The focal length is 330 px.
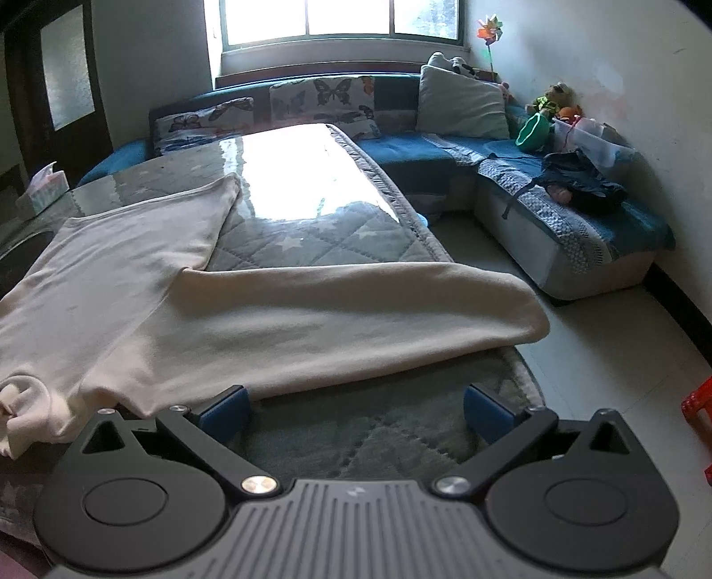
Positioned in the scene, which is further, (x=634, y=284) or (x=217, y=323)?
(x=634, y=284)

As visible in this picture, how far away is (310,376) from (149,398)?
8.6cm

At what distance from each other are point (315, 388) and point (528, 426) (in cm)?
10.7

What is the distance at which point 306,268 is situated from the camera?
21.1 cm

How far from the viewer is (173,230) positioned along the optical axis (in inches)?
11.01

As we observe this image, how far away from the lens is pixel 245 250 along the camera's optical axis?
0.254 metres

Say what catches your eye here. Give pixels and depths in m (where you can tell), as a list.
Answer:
- red stool (698,406)
- blue sofa (556,222): 0.974 m
- green bowl (532,132): 1.373 m

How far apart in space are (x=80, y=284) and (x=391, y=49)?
2745mm

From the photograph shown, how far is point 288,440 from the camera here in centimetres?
13.9

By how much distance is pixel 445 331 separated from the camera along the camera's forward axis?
0.594 ft

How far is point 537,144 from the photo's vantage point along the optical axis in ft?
4.592

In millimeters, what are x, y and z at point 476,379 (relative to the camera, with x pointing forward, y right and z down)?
(162, 63, 36)

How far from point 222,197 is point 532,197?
3.816 ft

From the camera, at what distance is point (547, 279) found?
3.612 feet

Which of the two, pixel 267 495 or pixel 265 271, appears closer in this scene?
pixel 267 495

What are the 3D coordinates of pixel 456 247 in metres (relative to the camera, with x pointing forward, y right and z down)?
(1.409, 0.443, -0.274)

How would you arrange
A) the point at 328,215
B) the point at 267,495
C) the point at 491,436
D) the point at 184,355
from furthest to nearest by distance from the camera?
the point at 328,215, the point at 184,355, the point at 491,436, the point at 267,495

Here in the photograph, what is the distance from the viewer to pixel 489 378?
0.162 m
